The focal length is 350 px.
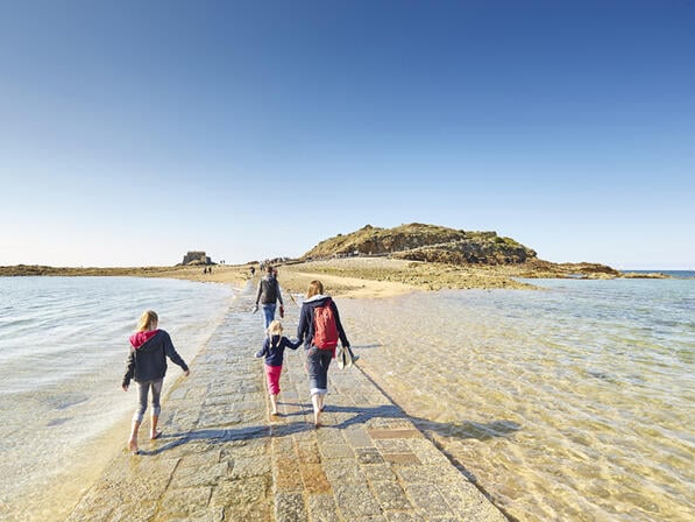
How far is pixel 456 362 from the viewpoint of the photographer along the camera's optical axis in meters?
8.68

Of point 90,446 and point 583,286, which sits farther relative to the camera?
point 583,286

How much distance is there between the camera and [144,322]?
416 cm

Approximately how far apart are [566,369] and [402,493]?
22.5 ft

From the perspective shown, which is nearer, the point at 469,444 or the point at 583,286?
the point at 469,444

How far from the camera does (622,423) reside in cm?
562

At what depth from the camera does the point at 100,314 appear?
733 inches

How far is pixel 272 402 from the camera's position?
4929 millimetres

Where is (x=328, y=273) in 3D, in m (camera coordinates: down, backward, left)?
(1.67, -45.16, 2.46)

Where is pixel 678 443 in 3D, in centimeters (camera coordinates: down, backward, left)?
(255, -503, -459)

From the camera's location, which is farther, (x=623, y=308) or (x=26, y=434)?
(x=623, y=308)

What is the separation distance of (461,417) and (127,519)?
4.59m

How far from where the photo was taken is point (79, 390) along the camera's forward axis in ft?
23.6

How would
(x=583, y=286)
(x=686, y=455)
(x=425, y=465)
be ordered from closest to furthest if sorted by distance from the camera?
(x=425, y=465)
(x=686, y=455)
(x=583, y=286)

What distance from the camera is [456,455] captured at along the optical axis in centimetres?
449

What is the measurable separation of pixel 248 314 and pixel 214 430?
10.5m

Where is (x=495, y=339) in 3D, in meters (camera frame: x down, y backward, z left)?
(2.52, -11.30, -4.68)

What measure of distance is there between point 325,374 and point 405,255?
6214cm

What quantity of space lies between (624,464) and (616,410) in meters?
1.98

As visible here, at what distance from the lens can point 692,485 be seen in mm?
4082

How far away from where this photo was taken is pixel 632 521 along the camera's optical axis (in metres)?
3.46

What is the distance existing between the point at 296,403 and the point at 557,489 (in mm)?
3401

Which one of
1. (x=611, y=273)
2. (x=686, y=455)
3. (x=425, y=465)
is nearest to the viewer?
(x=425, y=465)
